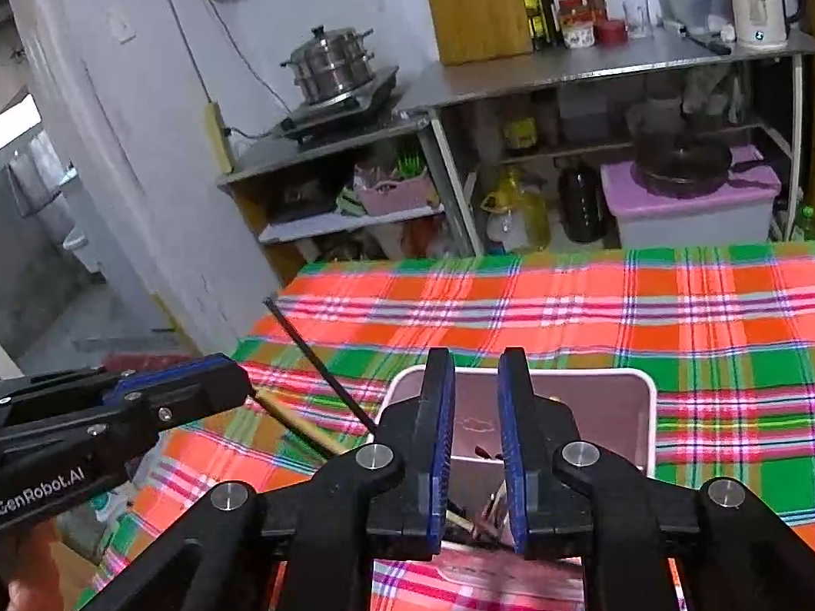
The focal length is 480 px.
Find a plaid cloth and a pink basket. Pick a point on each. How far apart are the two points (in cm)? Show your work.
Plaid cloth: at (767, 352), depth ≈ 34.6 cm
Pink basket: at (391, 196), depth ≈ 136.0 cm
Offset across the image ≈ 54.3 cm
Depth offset = 136.0 - 34.6 = 101.4 cm
Distance = √(offset across the image² + depth offset²) = √(54.3² + 101.4²) = 115.0 cm
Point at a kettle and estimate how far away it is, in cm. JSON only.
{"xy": [763, 22], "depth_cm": 91.9}
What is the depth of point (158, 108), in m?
1.131
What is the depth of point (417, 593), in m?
0.272
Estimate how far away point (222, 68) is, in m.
1.367
